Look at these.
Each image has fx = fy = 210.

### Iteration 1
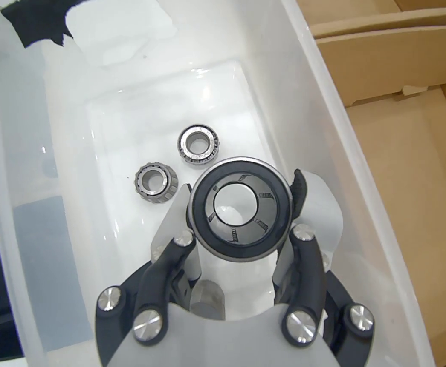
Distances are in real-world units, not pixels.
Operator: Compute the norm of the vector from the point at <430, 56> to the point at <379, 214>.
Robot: approx. 18.6 cm
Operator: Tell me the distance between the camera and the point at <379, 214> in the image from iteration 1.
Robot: approx. 9.7 cm

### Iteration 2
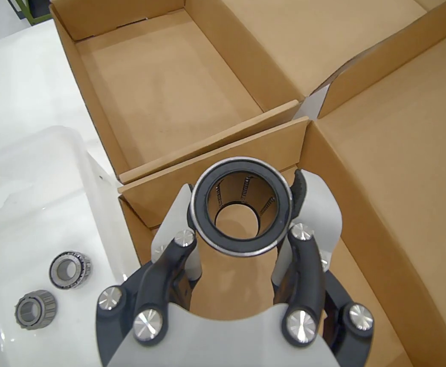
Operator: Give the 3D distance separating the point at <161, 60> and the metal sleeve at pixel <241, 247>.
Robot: approx. 33.3 cm
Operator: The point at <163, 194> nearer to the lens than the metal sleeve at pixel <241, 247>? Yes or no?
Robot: no
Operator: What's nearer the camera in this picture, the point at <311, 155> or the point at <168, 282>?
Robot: the point at <168, 282>

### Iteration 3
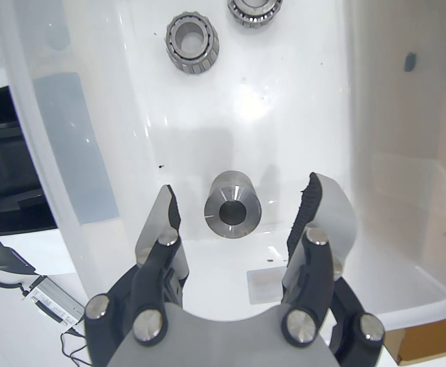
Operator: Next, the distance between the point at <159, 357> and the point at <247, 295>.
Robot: approx. 18.2 cm
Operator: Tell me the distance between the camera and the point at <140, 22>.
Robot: approx. 15.1 cm
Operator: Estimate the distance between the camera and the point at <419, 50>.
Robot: approx. 9.3 cm

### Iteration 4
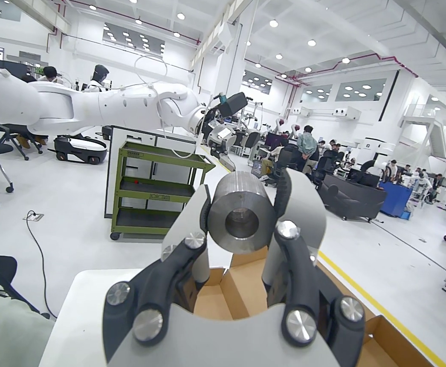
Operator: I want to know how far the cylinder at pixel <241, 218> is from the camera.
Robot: approx. 11.3 cm
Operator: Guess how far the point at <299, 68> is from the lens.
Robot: approx. 610.4 cm
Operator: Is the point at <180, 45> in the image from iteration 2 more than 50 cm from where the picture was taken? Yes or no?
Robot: no
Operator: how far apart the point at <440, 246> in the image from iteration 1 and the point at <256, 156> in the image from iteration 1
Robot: approx. 20.8 cm
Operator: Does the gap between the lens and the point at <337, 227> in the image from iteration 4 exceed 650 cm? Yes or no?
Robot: no
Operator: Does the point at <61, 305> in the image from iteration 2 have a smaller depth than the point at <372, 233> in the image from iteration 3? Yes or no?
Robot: no
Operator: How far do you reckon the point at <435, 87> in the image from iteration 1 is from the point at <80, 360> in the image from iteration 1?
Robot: approx. 46.5 cm
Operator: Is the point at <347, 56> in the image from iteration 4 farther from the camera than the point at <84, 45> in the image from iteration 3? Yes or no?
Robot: yes
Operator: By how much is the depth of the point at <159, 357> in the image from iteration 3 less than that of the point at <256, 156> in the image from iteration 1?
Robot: 14.9 cm
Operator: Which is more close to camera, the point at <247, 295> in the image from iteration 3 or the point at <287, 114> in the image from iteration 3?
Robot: the point at <287, 114> in the image from iteration 3
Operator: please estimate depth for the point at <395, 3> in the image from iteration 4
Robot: approx. 253.8 cm
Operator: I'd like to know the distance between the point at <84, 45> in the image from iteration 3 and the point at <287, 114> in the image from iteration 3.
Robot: approx. 16.7 cm
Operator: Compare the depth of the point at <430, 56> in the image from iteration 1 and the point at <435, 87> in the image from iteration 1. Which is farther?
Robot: the point at <435, 87> in the image from iteration 1
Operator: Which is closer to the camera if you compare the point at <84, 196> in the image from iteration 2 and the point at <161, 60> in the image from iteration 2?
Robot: the point at <84, 196> in the image from iteration 2
